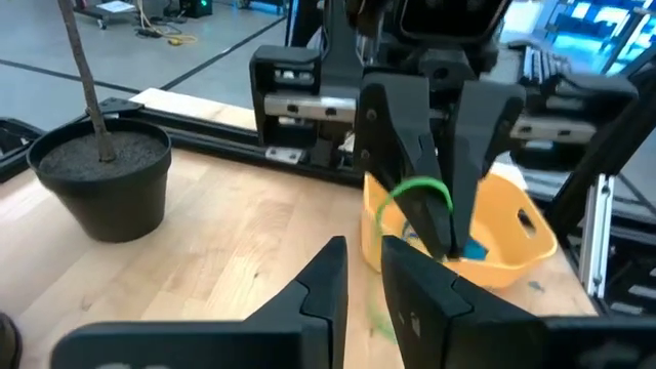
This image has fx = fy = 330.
**hmm, the dark pot seen at (x=115, y=204)... left of my hand or right? Answer in JSON.**
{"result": "left"}

**Looking at the image, is the yellow bin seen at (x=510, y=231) situated on the gripper's left or right? Answer in JSON.**
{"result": "right"}

**If the end effector travels 0.1 metres straight along where it's pointed, does it stop short of the yellow bin? Answer in JSON.**
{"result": true}

